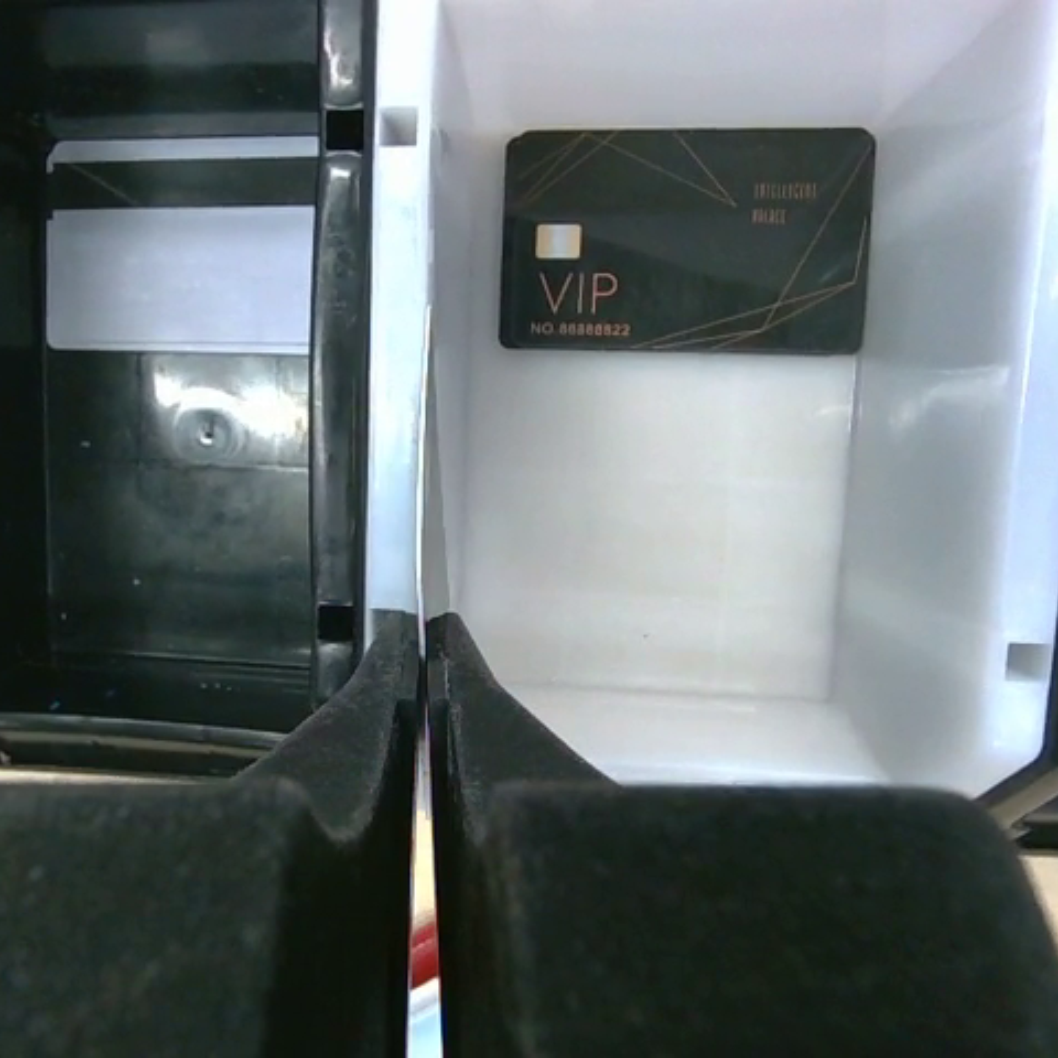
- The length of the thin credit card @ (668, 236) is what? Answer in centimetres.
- roughly 9.0 cm
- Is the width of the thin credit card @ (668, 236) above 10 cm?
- nope
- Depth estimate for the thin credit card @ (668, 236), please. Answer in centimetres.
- roughly 21.9 cm
